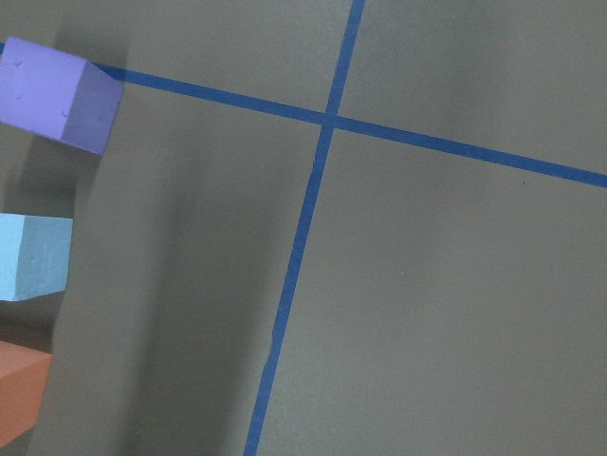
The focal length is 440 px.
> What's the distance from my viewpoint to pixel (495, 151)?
It's 35.7 cm away.
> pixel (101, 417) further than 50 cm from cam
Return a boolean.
false
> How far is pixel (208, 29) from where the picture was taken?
About 36.7 cm from the camera.
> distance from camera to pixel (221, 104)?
36.5 cm or so.
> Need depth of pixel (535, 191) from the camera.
Its depth is about 35.6 cm.
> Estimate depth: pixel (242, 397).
Pixel (242, 397) sits about 35.8 cm away.
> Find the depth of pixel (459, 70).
About 35.9 cm from the camera.
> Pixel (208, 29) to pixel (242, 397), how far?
Roughly 30.5 cm in a straight line.
